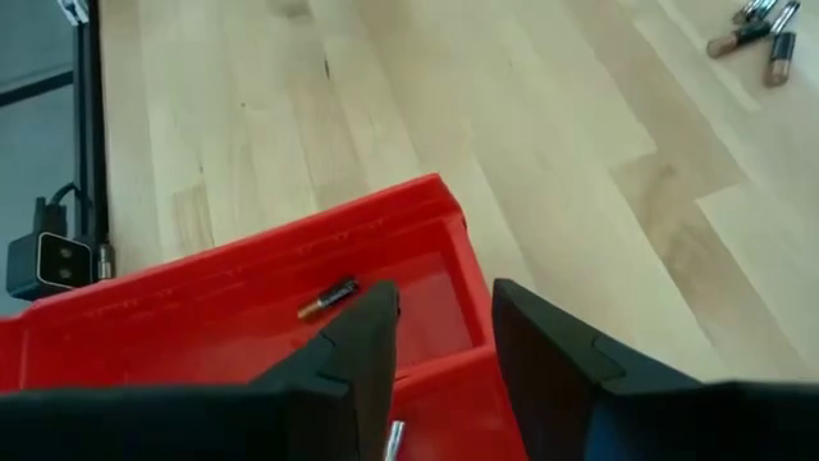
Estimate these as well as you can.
Q: fingertips to the battery at [330, 297], forward component along the gripper's pointing direction only? Round it. Answer in a sentence.
A: The battery at [330, 297] lies ahead of the gripper tips, along the gripper axis, by 18 cm.
